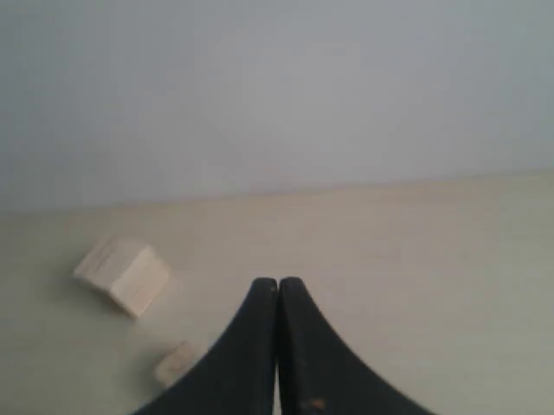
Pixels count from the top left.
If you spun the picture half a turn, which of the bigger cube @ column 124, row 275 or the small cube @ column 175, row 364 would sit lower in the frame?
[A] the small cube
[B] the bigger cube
[B] the bigger cube
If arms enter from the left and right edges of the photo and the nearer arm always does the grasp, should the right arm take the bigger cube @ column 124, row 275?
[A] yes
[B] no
[B] no
